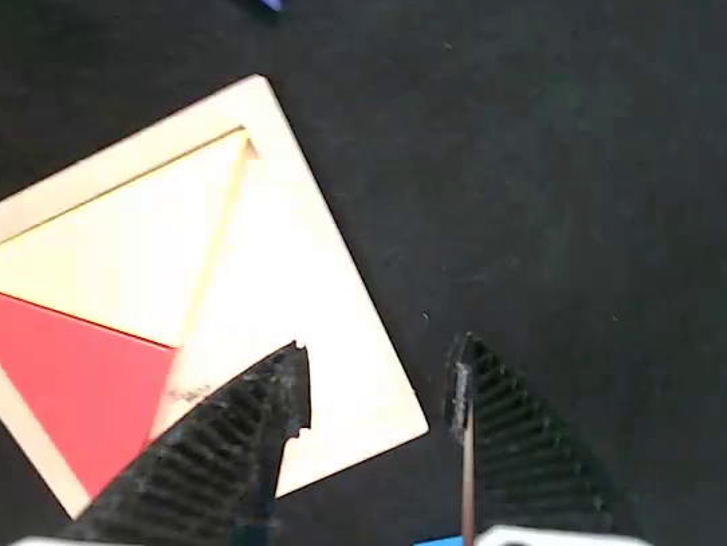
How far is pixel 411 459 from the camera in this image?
0.210 metres

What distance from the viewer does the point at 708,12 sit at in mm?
176

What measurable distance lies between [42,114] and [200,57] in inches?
1.84

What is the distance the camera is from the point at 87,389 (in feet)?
0.623

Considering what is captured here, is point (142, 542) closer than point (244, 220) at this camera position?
Yes

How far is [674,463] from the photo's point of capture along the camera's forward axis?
0.720ft

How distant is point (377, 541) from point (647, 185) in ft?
0.502

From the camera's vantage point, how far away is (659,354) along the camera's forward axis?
0.207 m

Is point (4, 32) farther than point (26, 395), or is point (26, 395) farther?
point (26, 395)

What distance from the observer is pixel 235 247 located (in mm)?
184

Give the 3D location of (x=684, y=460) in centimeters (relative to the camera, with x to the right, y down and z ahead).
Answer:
(11.8, 6.9, 22.0)

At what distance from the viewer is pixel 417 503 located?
8.47 inches

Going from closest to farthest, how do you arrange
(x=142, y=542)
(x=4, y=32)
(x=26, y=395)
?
1. (x=142, y=542)
2. (x=4, y=32)
3. (x=26, y=395)

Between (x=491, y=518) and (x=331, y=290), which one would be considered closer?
(x=491, y=518)

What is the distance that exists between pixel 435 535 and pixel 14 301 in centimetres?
16.1

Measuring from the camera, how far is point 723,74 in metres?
0.182

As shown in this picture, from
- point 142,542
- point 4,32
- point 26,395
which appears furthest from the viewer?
point 26,395

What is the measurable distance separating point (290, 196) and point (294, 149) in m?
0.014

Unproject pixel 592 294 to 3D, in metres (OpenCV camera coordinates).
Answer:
(0.075, 0.007, 0.199)

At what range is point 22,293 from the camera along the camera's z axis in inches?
7.16

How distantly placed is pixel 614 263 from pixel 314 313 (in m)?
0.099

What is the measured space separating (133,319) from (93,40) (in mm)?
80

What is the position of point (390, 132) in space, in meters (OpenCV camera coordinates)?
(0.008, -0.041, 0.179)
